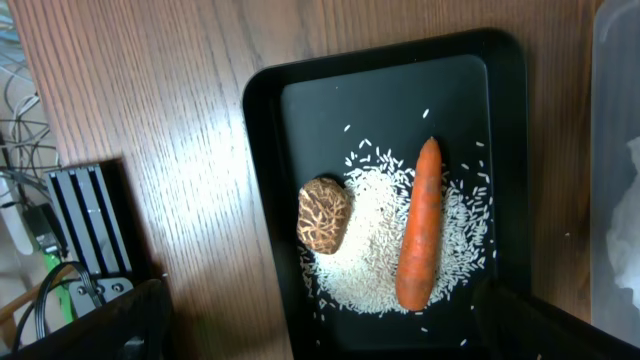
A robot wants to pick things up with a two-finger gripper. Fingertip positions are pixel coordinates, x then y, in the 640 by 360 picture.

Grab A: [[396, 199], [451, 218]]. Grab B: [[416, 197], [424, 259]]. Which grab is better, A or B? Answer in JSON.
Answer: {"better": "A", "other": "too_narrow"}

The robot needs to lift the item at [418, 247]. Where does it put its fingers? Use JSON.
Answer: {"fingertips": [[390, 219], [452, 225]]}

